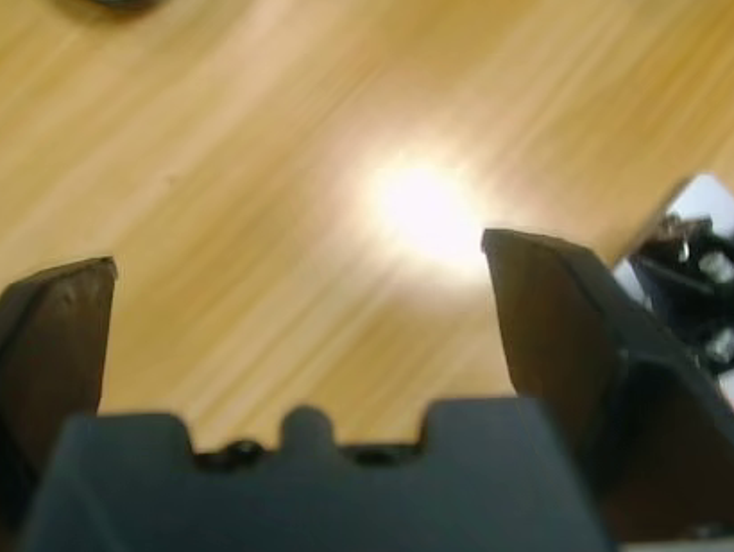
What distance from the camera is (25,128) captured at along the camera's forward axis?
0.844ft

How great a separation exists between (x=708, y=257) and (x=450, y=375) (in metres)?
0.147

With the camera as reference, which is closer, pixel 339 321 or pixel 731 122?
pixel 339 321

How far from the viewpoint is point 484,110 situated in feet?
1.039

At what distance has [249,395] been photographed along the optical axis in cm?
28.0

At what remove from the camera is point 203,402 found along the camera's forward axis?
0.274m

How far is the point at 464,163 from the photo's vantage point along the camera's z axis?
0.313 m

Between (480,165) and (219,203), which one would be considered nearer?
(219,203)

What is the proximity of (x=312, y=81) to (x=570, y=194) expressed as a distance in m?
0.162

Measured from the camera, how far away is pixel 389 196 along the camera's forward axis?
302 mm

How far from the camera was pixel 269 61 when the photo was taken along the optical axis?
28.9cm

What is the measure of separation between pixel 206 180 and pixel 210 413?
0.125m

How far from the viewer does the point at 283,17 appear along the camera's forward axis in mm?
292

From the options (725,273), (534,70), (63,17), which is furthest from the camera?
(534,70)

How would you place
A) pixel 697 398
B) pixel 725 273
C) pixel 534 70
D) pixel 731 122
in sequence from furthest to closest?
pixel 731 122 → pixel 534 70 → pixel 725 273 → pixel 697 398

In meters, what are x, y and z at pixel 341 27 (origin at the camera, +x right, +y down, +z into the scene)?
(-0.015, -0.138, 0.299)

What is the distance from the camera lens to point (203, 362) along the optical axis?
27.5cm

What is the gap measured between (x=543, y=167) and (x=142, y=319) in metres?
0.241

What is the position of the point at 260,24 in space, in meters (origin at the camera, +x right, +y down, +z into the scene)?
(-0.058, -0.138, 0.289)

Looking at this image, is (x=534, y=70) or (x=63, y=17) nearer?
(x=63, y=17)

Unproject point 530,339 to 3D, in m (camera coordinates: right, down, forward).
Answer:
(0.032, 0.013, 0.110)

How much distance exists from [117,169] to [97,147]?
1.5cm

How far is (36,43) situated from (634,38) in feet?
1.112
